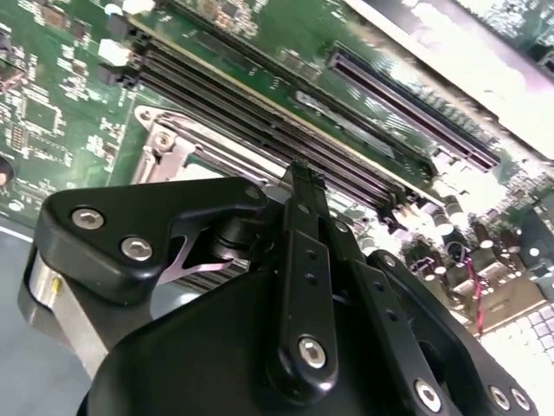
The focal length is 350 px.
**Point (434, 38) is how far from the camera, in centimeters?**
about 6.8 cm

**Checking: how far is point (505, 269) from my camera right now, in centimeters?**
about 18.5 cm

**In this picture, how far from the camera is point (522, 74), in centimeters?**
about 7.1 cm

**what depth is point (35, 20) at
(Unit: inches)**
about 5.4 in

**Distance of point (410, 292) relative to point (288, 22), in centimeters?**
about 10.7 cm

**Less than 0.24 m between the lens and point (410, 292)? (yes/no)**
yes

